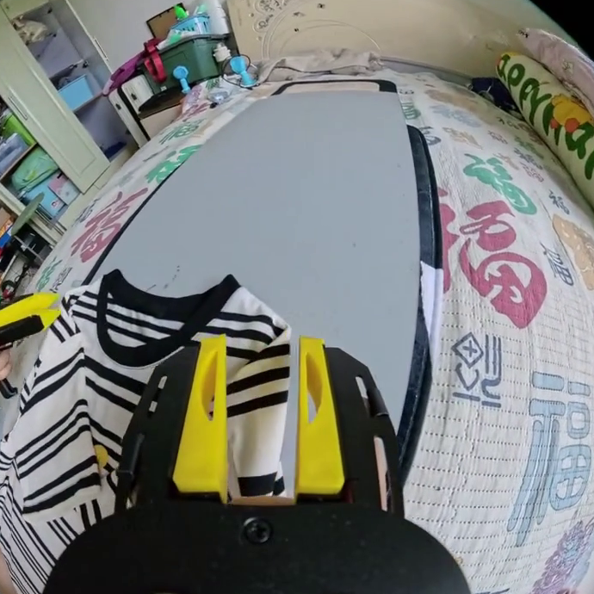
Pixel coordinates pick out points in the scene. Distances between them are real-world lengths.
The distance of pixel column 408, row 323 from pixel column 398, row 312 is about 0.02 metres.
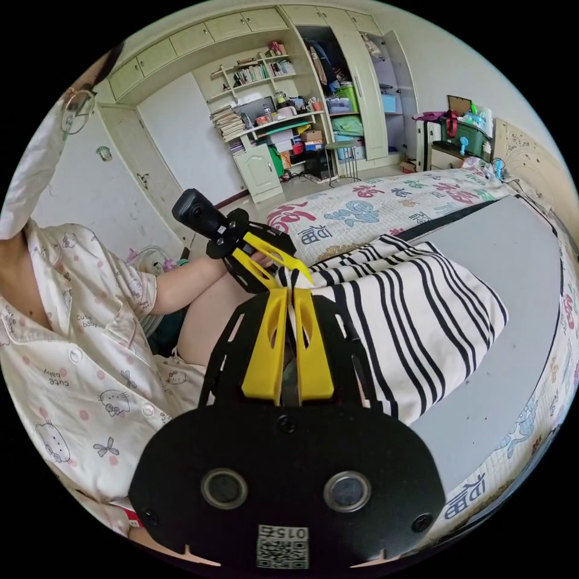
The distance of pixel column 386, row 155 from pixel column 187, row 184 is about 4.43 metres.
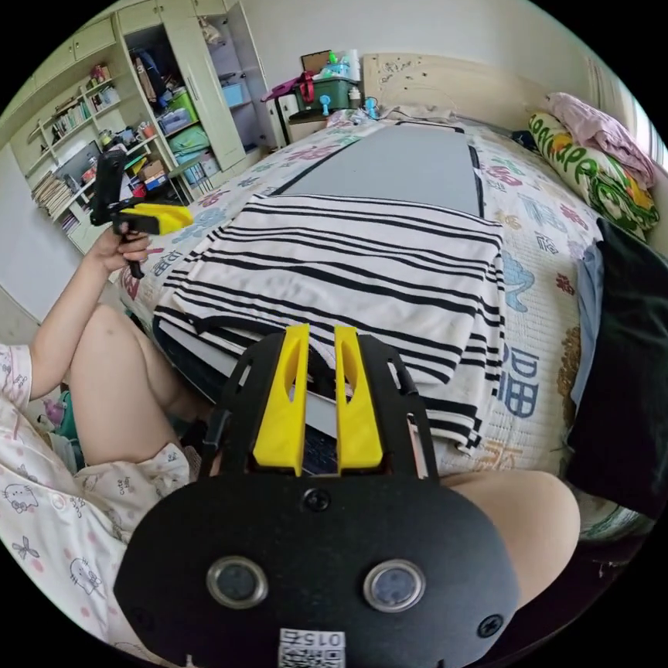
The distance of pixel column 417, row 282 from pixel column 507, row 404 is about 0.27 metres.
